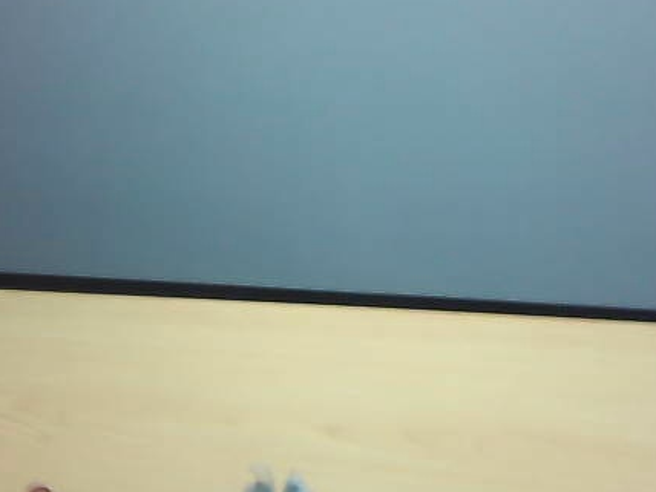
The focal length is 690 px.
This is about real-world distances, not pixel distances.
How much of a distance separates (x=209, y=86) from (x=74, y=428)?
1.36 m

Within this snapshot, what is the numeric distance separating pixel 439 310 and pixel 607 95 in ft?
2.56

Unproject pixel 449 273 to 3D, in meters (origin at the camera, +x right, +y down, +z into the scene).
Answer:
(0.353, 0.080, 2.008)

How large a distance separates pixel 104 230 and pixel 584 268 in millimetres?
1454

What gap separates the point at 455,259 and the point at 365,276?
0.912ft

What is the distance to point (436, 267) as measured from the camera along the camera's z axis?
200.9 centimetres

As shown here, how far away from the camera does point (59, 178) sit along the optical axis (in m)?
2.16

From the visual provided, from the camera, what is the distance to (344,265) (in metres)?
2.08

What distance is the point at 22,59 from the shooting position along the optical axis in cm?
195.4

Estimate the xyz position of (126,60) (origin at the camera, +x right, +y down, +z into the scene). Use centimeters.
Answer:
(-54.3, -50.1, 188.4)

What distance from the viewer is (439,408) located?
636 millimetres

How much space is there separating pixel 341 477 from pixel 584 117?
1.36m

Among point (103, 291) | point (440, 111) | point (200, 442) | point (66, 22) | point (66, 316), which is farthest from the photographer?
point (103, 291)

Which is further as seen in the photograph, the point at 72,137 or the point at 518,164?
the point at 72,137

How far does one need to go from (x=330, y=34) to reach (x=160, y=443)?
1297mm

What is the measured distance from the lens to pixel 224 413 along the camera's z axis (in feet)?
2.13

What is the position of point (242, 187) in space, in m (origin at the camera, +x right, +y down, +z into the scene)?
(-0.246, -0.169, 2.018)

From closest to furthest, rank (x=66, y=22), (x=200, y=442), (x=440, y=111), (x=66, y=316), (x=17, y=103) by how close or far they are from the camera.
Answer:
(x=200, y=442) → (x=66, y=316) → (x=440, y=111) → (x=66, y=22) → (x=17, y=103)

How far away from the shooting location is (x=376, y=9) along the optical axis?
164.7 cm

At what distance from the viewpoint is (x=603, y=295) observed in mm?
1944

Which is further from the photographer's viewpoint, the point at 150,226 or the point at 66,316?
the point at 150,226

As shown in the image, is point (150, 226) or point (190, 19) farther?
point (150, 226)

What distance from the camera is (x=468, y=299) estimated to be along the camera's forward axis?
2.04 meters
